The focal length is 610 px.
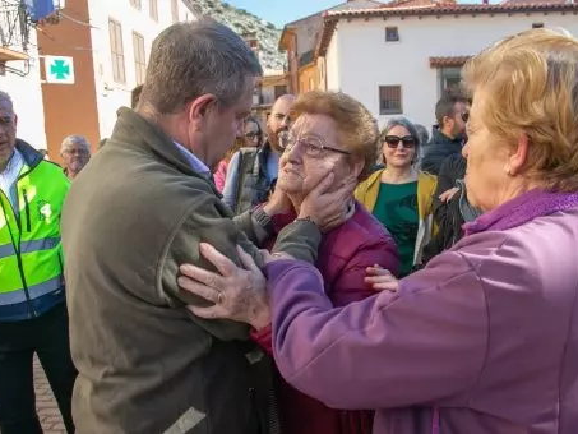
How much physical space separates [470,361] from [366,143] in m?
1.16

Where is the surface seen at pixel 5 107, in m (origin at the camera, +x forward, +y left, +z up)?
(3.49, 1.57, 0.61)

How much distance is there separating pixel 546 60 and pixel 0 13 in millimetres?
14807

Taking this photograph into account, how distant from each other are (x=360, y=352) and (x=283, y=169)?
1.01 meters

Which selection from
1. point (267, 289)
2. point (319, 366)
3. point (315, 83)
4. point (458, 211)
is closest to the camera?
point (319, 366)

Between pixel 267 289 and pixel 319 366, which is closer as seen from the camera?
pixel 319 366

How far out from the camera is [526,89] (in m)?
1.20

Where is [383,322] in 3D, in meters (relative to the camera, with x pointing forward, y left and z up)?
(1.14, -0.18, -0.20)

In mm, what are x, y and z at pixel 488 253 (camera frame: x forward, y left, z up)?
(1097, -361, -66)

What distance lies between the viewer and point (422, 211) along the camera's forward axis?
12.5 feet

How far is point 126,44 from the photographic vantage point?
74.4 feet

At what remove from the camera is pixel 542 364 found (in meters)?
1.12

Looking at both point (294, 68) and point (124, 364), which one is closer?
point (124, 364)

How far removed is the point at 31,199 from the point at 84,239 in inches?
81.9

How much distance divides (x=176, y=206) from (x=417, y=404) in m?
0.67

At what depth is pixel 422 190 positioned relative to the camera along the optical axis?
3.89 m

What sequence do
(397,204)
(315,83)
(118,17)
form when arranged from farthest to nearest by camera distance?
(315,83)
(118,17)
(397,204)

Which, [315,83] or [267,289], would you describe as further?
[315,83]

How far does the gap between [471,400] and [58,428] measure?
3.82 m

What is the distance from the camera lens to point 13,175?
3.40 meters

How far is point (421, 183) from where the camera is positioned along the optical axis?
3936 millimetres

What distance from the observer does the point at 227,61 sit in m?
1.57

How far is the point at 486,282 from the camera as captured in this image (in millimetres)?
1059
